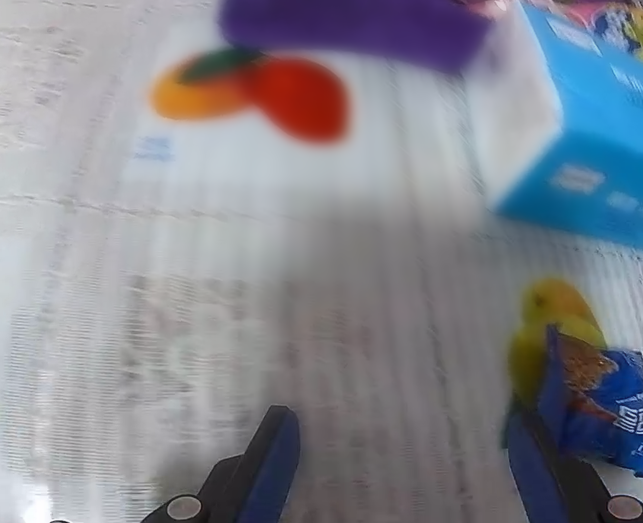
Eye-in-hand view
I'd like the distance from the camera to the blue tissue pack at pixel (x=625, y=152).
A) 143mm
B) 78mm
A

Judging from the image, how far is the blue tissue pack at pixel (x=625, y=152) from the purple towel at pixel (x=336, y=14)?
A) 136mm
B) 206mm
A

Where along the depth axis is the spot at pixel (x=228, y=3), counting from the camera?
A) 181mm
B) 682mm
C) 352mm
A

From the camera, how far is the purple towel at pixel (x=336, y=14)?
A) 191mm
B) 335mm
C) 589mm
A

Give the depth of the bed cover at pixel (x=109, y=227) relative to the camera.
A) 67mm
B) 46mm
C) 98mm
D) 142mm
D

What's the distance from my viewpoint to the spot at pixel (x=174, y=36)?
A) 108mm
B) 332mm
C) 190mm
C

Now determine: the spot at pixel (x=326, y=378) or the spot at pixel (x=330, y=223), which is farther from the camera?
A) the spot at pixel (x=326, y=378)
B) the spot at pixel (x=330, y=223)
B

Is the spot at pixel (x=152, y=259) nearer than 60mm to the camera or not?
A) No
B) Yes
A

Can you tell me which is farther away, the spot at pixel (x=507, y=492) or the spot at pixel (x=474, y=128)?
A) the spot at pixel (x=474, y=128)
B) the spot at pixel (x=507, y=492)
A

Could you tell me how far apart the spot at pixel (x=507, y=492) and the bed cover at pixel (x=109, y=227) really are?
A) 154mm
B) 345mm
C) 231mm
A

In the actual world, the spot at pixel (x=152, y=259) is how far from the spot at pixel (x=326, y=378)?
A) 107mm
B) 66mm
B

